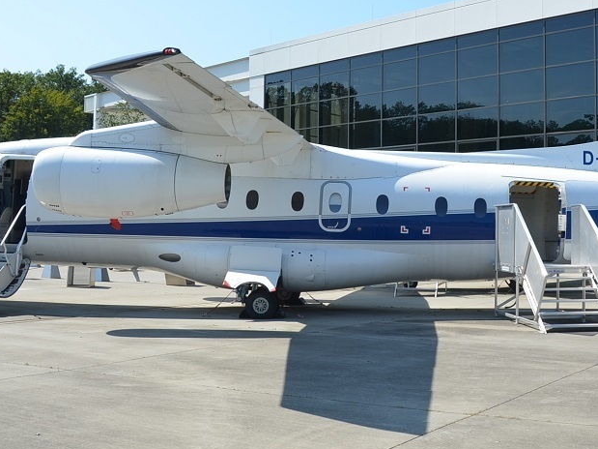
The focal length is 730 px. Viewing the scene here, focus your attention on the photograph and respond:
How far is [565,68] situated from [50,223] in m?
18.3

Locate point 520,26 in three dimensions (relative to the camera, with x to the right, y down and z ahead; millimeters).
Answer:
(8356, -7478, 26454)

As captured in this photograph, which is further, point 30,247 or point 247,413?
point 30,247

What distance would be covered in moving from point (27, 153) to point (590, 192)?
12163 millimetres

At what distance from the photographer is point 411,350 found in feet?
34.4

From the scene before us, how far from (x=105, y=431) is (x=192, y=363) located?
3221 millimetres

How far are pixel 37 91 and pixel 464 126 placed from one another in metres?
52.8

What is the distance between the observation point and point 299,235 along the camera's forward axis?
14.9m

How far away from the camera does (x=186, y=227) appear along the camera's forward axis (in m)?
15.3

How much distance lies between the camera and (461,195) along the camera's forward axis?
579 inches

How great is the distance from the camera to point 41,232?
52.5ft

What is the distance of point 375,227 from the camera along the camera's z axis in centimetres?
1482

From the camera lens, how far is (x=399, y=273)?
48.9ft

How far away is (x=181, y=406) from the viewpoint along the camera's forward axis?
736cm

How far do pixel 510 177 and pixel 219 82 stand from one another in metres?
6.61

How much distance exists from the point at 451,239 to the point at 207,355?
20.8ft

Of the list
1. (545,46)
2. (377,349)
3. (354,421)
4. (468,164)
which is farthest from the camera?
(545,46)

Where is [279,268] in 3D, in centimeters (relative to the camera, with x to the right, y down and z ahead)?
(-36, 87, 1468)

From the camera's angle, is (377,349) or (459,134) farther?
(459,134)

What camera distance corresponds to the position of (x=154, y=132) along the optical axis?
14.3 meters

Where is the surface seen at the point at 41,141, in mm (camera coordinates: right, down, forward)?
(-5631, -1841, 16733)

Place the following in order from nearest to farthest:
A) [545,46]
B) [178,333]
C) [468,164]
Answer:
1. [178,333]
2. [468,164]
3. [545,46]
